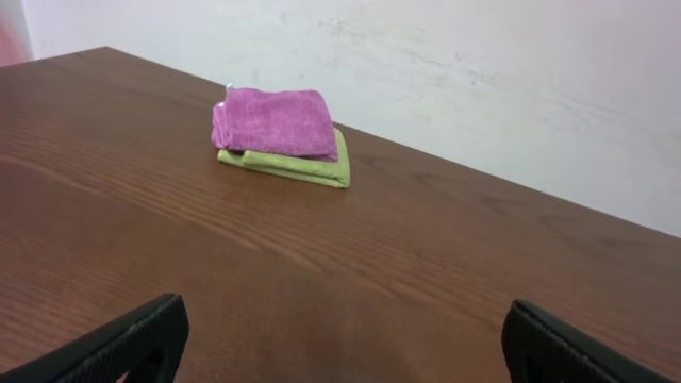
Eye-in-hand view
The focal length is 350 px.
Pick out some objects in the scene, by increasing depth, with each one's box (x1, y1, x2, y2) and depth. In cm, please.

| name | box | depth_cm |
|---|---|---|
| green towel | [218, 128, 350, 188] | 44.3 |
| purple towel | [212, 88, 337, 162] | 44.9 |

